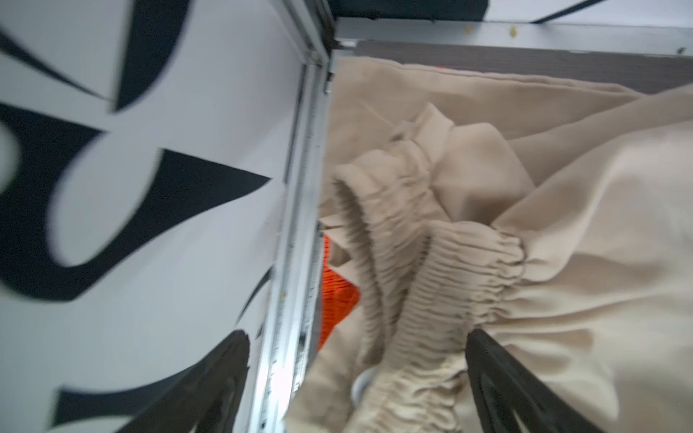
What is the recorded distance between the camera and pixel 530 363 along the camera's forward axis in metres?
0.096

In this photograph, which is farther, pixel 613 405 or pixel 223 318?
pixel 223 318

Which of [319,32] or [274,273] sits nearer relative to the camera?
[319,32]

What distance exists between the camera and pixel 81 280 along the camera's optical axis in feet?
0.349

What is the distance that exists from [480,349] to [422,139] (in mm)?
81

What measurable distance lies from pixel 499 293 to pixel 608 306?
0.140 ft

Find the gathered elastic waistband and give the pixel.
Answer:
(431, 285)

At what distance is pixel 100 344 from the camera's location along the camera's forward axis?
117 millimetres

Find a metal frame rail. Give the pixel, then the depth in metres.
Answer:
(296, 244), 0.257 metres

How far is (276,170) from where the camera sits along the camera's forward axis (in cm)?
24.5

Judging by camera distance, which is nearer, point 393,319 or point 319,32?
point 393,319

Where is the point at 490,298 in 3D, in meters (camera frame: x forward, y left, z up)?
(0.092, -0.052, -0.032)

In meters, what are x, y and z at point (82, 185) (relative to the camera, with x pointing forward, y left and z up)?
(0.102, 0.115, 0.009)

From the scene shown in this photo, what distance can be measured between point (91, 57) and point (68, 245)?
0.239ft

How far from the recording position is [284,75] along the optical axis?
0.230 meters

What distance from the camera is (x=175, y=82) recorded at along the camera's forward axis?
13.4 cm

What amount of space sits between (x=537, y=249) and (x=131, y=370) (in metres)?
0.208

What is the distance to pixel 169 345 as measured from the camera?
155mm

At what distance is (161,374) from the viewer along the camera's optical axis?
153mm
